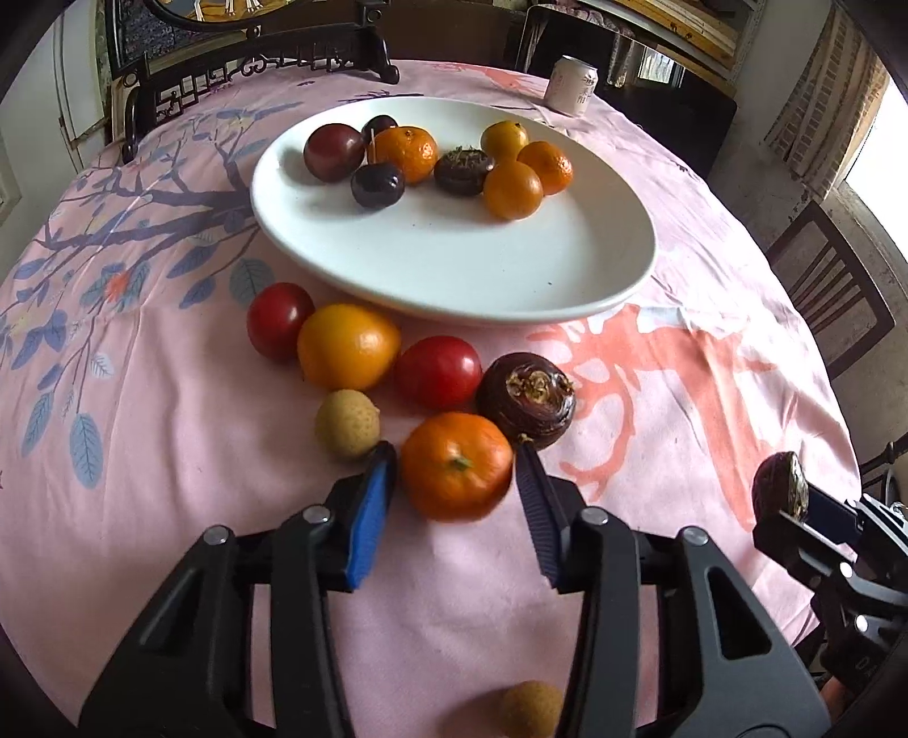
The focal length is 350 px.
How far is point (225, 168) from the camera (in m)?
0.209
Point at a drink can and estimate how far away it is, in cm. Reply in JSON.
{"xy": [572, 83], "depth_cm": 34.5}
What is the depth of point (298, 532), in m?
0.068
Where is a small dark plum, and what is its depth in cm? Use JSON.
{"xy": [376, 185], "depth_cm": 17.1}
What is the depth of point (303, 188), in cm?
18.3
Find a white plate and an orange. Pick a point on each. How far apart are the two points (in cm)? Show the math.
White plate: pixel (433, 255), depth: about 17.7 cm
Orange: pixel (348, 347), depth: about 11.5 cm
Gap across the image: about 5.6 cm
Depth gap = 17.7 - 11.5 = 6.2 cm
Distance = sqrt(gap across the image^2 + depth gap^2) = sqrt(5.6^2 + 6.2^2) = 8.4 cm
